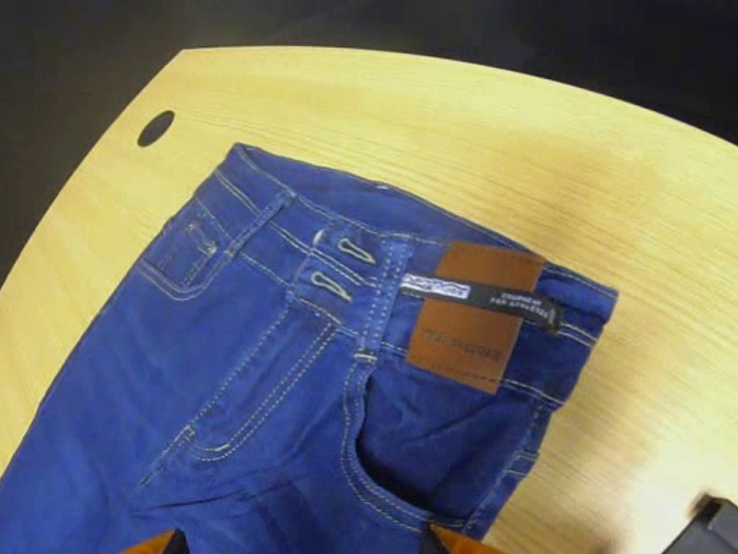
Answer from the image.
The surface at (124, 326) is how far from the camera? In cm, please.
approximately 30.7 centimeters

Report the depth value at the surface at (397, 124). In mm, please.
approximately 306 millimeters

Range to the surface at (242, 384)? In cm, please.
approximately 23.0 centimeters

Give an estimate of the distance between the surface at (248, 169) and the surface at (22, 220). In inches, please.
approximately 15.8 inches

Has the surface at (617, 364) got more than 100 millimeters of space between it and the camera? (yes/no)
yes

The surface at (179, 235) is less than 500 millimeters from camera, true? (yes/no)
yes

